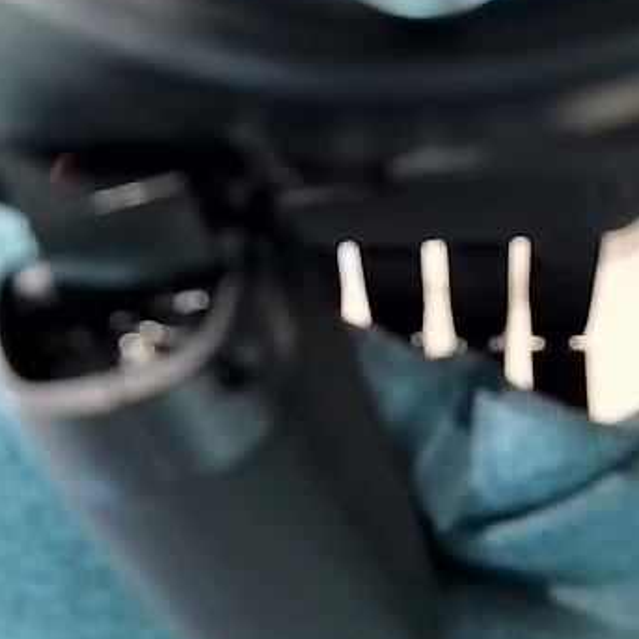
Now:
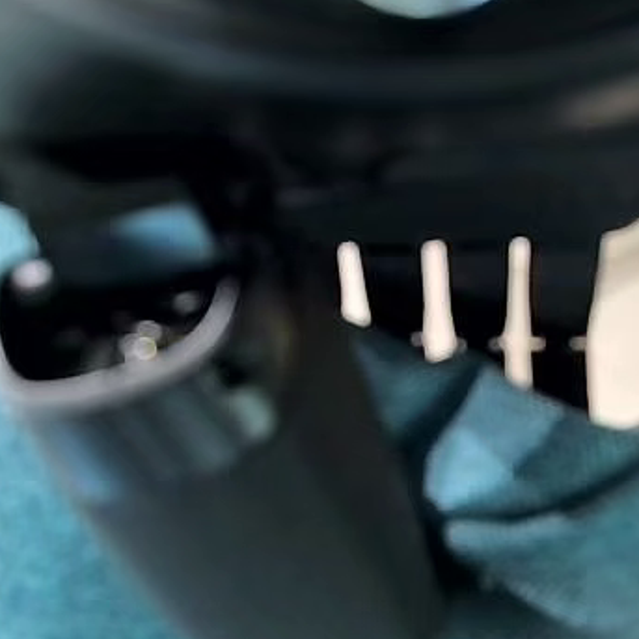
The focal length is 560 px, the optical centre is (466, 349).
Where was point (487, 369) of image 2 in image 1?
on the gripper
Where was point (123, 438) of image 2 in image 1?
on the gripper
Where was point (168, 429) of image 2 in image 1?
on the gripper
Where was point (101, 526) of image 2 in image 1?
on the gripper
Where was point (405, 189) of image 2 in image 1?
on the gripper
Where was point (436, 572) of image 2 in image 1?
on the gripper
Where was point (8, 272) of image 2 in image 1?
on the gripper
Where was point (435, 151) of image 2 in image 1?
on the gripper
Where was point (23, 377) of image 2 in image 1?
on the gripper
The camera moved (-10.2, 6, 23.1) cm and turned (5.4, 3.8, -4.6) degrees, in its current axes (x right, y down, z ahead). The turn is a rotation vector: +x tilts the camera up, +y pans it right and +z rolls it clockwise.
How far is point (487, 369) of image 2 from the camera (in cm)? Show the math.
Match in image 1: it moves with the camera, so can't triangulate
Estimated depth: about 10.5 cm
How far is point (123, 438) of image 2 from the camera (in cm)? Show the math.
Match in image 1: it moves with the camera, so can't triangulate
Estimated depth: about 6.0 cm
